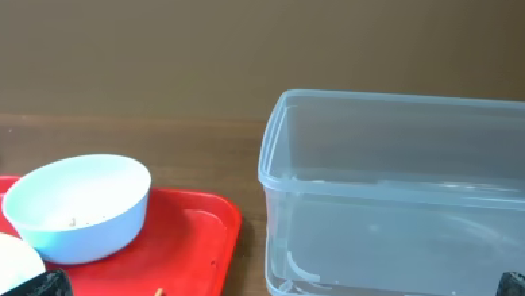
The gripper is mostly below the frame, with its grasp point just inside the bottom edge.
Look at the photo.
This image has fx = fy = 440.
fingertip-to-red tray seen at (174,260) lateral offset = Left by 9.3 cm.
